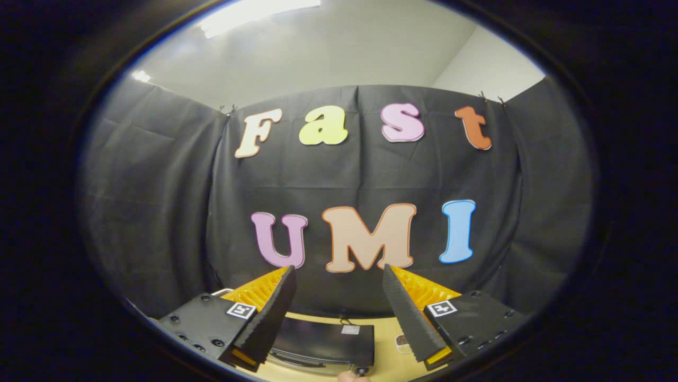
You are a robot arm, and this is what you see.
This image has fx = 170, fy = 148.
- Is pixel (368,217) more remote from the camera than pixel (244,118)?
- no
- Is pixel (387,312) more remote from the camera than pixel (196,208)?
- no
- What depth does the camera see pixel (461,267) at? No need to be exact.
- 24 in
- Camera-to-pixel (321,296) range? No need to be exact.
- 27 in
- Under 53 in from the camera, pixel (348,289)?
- yes
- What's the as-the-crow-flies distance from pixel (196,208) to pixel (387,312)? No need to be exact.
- 48 in
